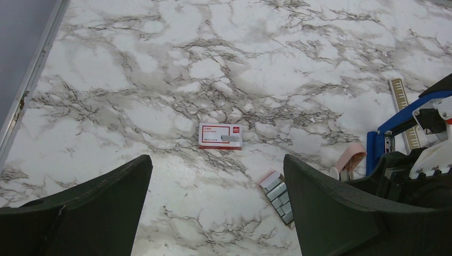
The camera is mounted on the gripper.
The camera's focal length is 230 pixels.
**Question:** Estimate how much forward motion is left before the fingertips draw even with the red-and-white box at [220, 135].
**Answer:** 143 mm

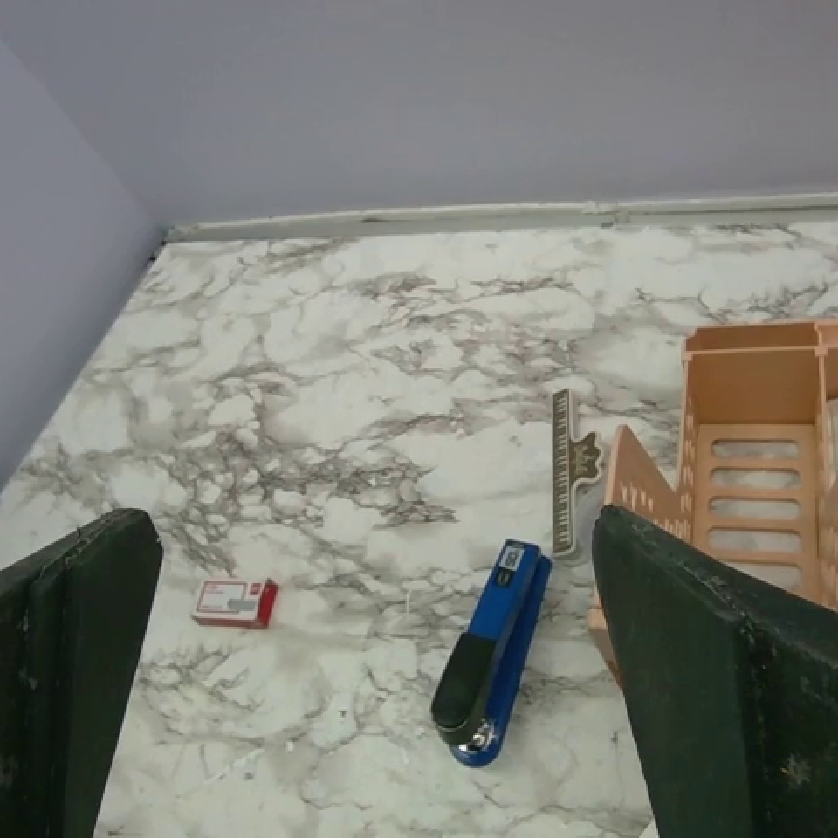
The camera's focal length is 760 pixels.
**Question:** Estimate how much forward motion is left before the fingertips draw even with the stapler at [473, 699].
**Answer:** 88 mm

